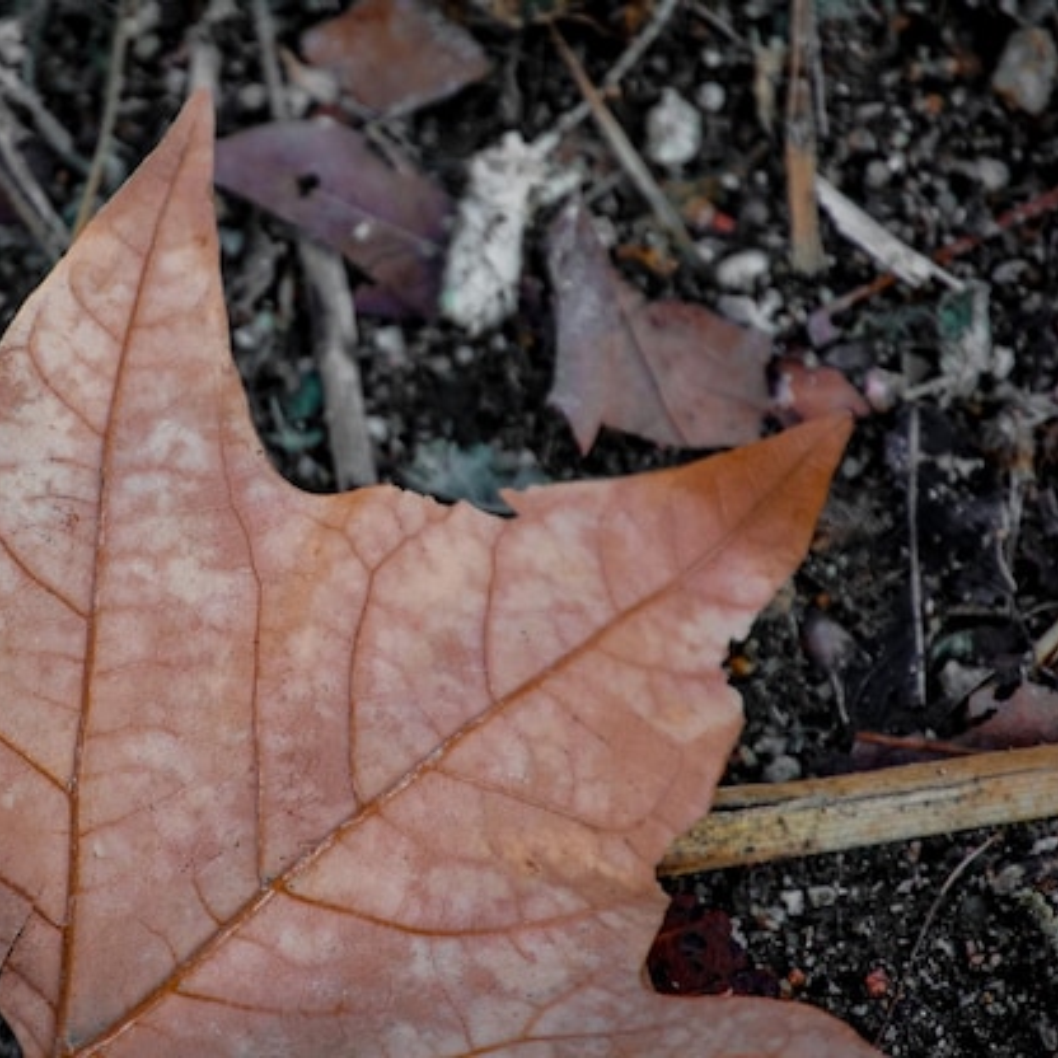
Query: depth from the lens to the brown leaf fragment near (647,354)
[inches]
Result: 9.8 in.
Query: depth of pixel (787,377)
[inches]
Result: 9.9 in.
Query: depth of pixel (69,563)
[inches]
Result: 8.0 in.
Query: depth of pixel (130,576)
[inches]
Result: 7.9 in.
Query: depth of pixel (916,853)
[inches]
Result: 9.2 in.
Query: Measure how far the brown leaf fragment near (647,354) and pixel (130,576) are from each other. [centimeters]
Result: 7.6 cm.
